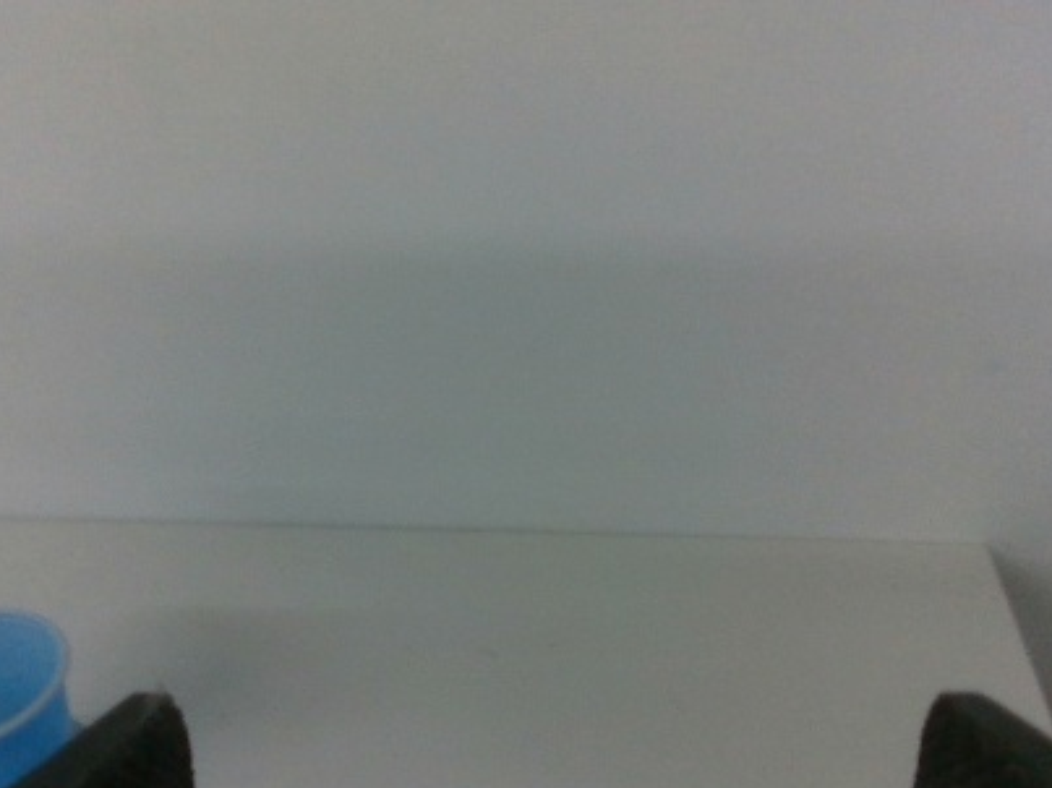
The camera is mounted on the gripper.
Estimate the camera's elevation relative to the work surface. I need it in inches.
16.6 inches
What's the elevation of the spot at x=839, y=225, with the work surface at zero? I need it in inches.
7.5 inches
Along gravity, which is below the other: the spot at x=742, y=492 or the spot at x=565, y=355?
The spot at x=742, y=492
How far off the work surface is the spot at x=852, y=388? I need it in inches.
4.1 inches
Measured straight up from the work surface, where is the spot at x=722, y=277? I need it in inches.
6.5 inches
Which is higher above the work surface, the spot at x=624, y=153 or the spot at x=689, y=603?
The spot at x=624, y=153
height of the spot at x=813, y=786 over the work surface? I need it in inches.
0.0 inches
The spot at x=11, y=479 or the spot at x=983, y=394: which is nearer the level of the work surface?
The spot at x=11, y=479
